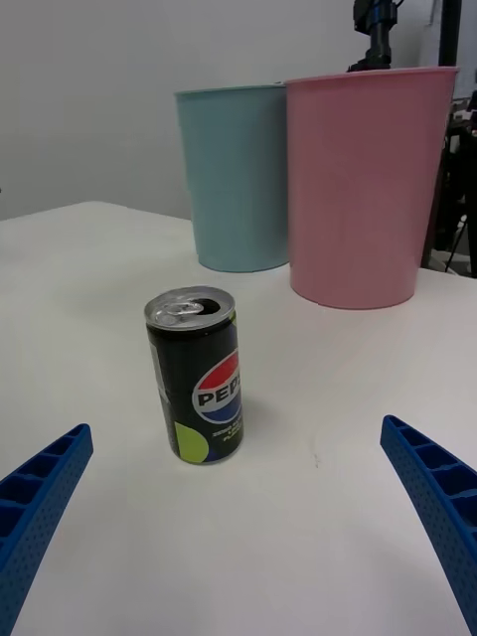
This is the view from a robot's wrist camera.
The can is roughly 4.9 cm across.
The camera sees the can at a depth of 21.0 cm.
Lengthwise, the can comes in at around 11.2 cm.
